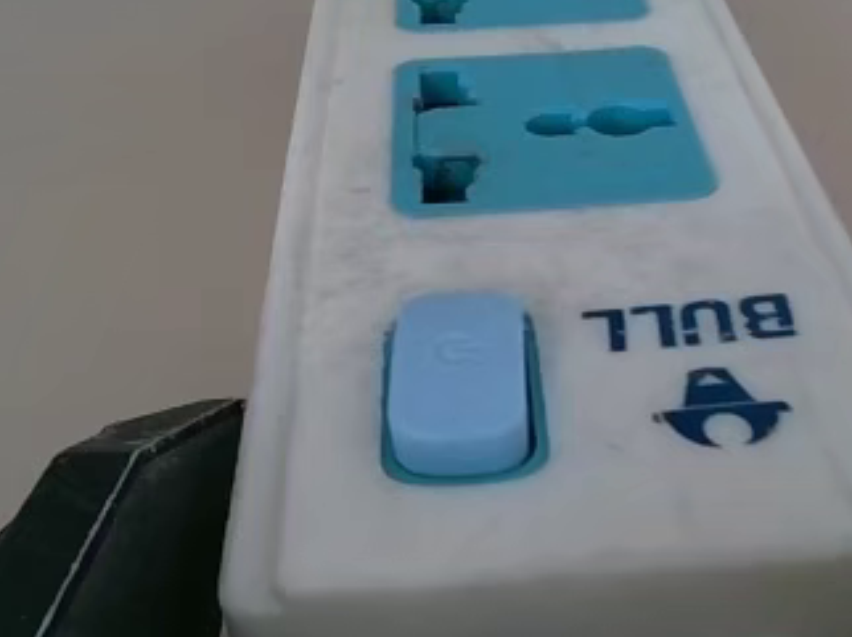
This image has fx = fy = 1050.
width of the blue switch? Looks like 0.4 inches.
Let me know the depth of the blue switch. Close to 3.0 inches.
